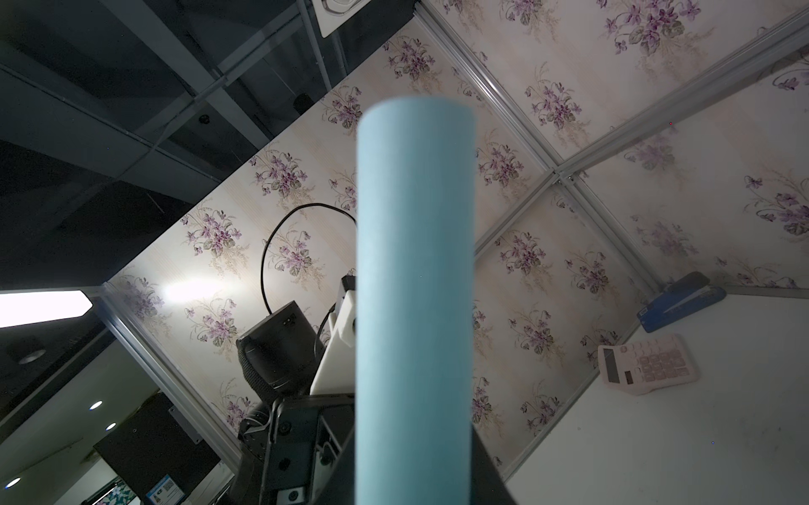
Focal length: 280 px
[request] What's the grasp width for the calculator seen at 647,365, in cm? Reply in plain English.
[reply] The calculator seen at 647,365 has a width of 11 centimeters.
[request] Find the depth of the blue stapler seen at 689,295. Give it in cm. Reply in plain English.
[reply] The camera sees the blue stapler seen at 689,295 at a depth of 60 centimeters.
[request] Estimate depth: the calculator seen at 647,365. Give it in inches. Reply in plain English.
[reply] The z-distance from the camera to the calculator seen at 647,365 is 22 inches.
